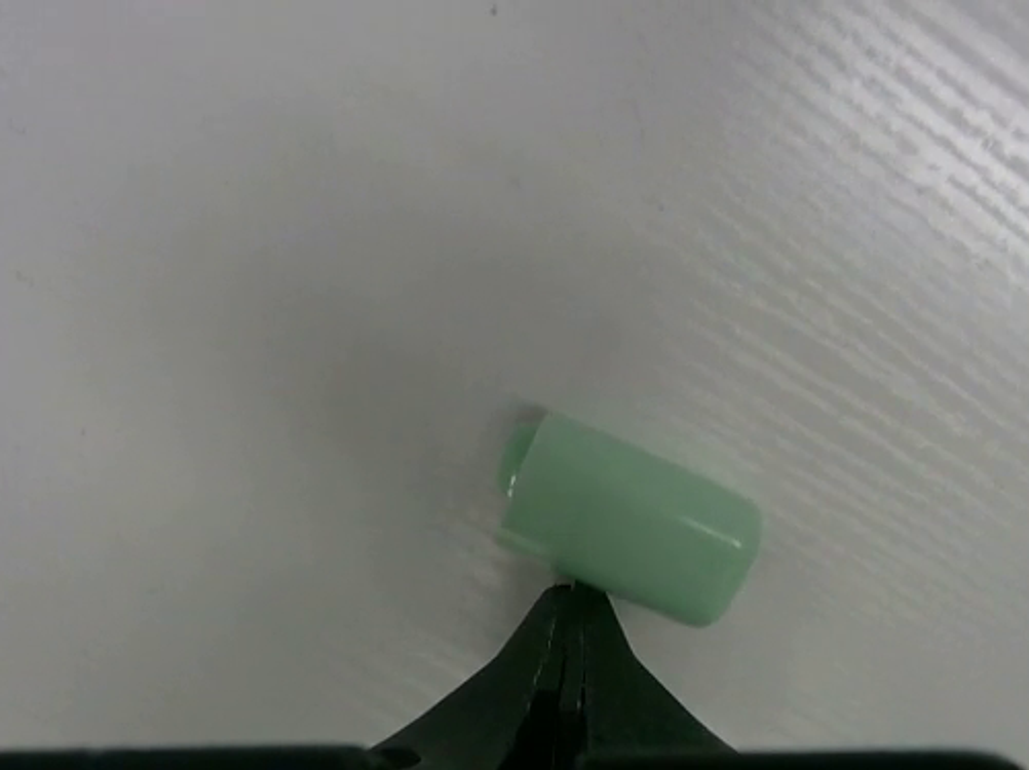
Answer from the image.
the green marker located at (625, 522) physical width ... 0.9 inches
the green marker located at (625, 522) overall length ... 1.8 inches
